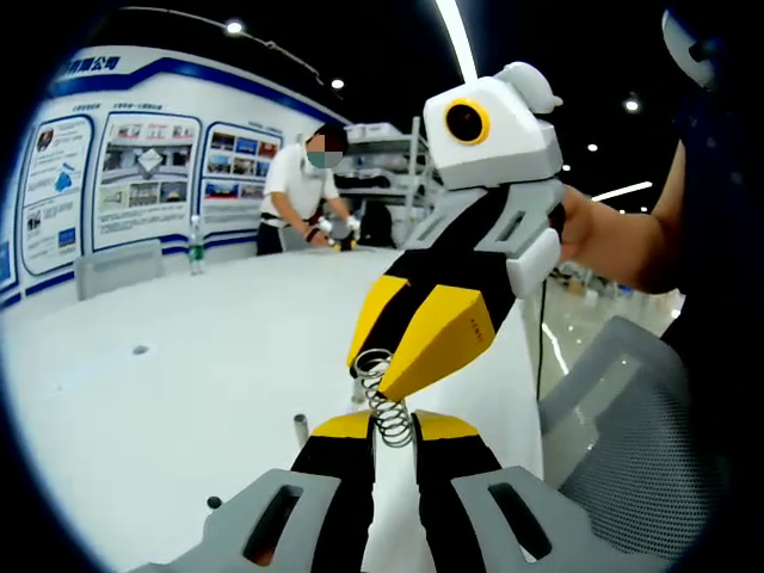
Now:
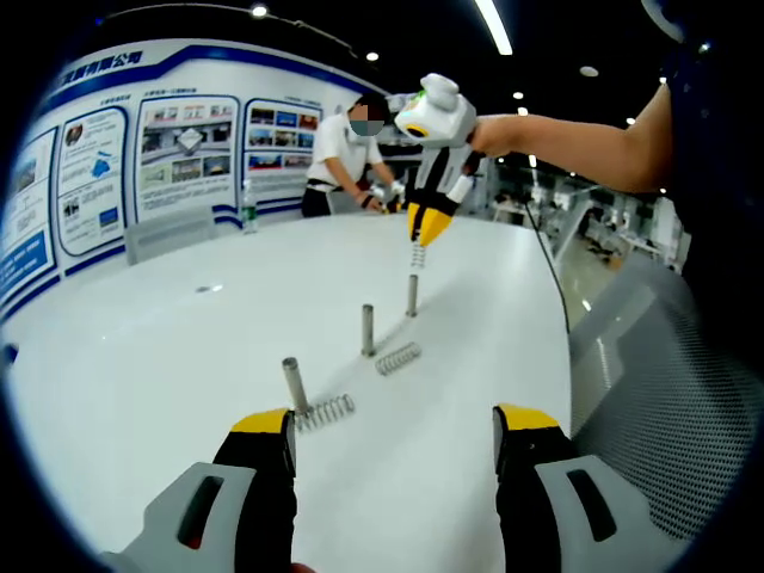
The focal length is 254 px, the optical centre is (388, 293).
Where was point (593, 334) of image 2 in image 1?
[569, 403]
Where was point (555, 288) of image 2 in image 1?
[524, 343]
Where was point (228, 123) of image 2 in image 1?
[189, 146]
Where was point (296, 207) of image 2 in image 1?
[251, 239]
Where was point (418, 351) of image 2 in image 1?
hidden
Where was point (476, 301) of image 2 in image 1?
hidden
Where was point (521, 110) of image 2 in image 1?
hidden
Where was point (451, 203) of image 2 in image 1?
moved
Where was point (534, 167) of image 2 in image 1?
hidden
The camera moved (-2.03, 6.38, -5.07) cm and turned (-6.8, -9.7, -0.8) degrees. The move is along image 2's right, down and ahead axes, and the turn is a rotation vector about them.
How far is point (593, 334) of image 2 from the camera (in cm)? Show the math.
Same point in image 1: (569, 403)
Lens distortion: too large to triangulate
Depth ≈ 26.0 cm
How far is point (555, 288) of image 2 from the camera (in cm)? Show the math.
Same point in image 1: (524, 343)
Lens distortion: too large to triangulate
Depth ≈ 48.1 cm
